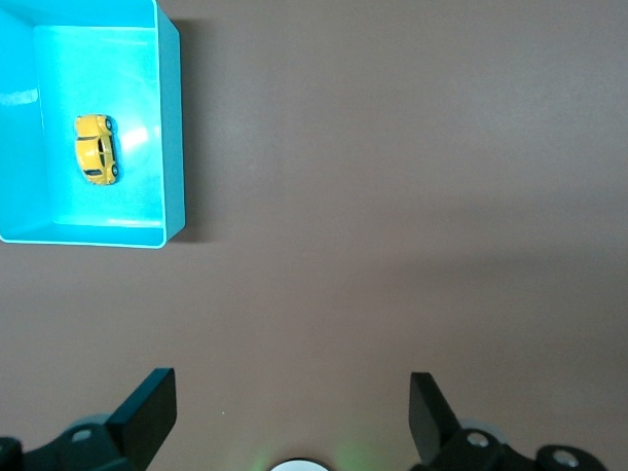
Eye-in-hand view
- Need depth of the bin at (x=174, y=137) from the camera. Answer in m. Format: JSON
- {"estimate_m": 0.571}
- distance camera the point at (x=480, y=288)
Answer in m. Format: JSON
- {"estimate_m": 0.642}
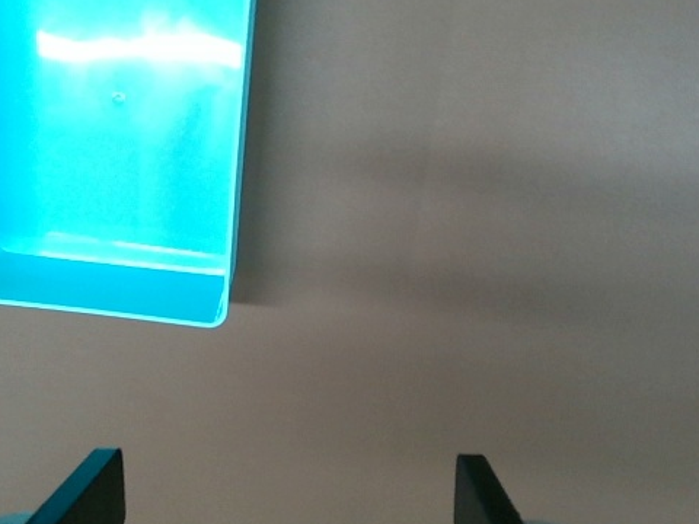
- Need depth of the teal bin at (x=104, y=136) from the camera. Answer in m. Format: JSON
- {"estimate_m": 0.490}
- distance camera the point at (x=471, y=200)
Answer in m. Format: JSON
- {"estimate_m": 0.518}
